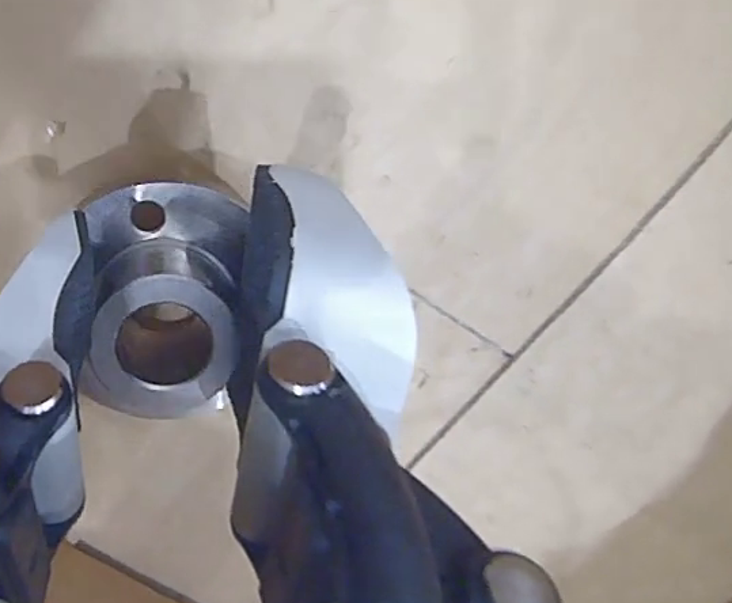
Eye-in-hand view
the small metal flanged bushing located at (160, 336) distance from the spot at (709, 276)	13.6 centimeters.
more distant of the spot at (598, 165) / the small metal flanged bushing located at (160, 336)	The spot at (598, 165).
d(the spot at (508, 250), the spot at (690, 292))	5.0 centimeters.
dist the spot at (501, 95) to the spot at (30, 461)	12.3 centimeters.
